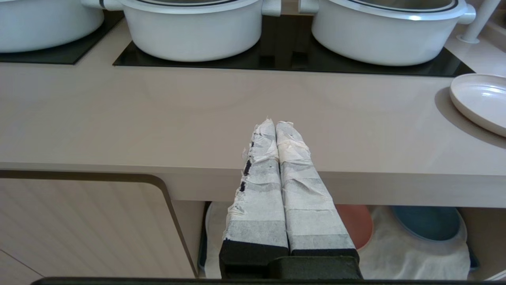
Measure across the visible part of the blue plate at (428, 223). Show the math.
Real size ~ 17.5 cm
Edges: (400, 223), (459, 224)
Apparent size = sqrt((459 - 400)**2 + (224 - 223)**2) = 59 px
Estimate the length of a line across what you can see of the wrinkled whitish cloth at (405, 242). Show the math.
Real size ~ 27.5 cm
Edges: (369, 242), (465, 243)
Apparent size = sqrt((465 - 369)**2 + (243 - 242)**2) = 96 px
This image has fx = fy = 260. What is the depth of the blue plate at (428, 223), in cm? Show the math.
Distance = focal length * real size / apparent size = 260 * 17.5 / 59 = 77.1 cm
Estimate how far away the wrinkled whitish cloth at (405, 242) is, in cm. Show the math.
Distance = focal length * real size / apparent size = 260 * 27.5 / 96 = 74.5 cm
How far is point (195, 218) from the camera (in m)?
0.645
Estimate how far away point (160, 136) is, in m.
0.406
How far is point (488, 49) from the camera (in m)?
0.677
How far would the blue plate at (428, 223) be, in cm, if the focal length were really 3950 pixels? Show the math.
Distance = focal length * real size / apparent size = 3950 * 17.5 / 59 = 1171.6 cm
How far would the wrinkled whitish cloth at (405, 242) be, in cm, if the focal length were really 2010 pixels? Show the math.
Distance = focal length * real size / apparent size = 2010 * 27.5 / 96 = 575.8 cm
